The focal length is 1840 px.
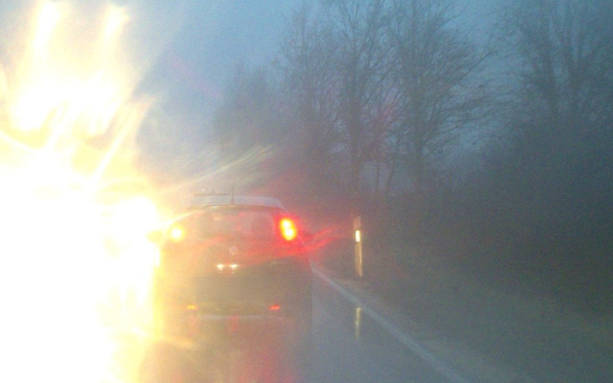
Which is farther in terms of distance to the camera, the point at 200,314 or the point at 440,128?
the point at 440,128

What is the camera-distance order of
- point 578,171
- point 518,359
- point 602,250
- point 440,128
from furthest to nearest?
point 440,128 → point 578,171 → point 602,250 → point 518,359

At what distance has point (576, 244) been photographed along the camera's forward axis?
28580 mm

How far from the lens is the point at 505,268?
33.0m

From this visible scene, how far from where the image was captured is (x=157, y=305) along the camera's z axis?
59.4 feet

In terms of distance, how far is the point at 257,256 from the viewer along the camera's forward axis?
59.4ft

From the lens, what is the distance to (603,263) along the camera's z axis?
26.9 m

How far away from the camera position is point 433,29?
50199 mm

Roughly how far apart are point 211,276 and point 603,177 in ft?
38.5

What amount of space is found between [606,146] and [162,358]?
11379 mm

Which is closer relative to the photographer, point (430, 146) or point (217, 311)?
point (217, 311)

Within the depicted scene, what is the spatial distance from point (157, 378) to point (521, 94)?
16495 millimetres

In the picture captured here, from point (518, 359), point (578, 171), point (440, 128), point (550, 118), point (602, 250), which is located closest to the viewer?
point (518, 359)

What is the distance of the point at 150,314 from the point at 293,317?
55.8 inches

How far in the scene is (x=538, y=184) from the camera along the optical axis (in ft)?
106

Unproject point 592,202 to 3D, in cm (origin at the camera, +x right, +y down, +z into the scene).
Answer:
(440, 17, 2847)

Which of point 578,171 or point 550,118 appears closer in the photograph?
point 578,171

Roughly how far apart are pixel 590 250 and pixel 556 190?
411 centimetres

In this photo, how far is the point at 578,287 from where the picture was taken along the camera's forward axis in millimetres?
28009

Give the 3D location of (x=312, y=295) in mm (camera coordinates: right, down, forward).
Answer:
(55, 1027, 18256)

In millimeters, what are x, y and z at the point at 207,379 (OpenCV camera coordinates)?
(-978, 1850, 18139)

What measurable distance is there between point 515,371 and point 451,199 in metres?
34.8

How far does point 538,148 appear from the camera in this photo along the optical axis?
33.4 meters
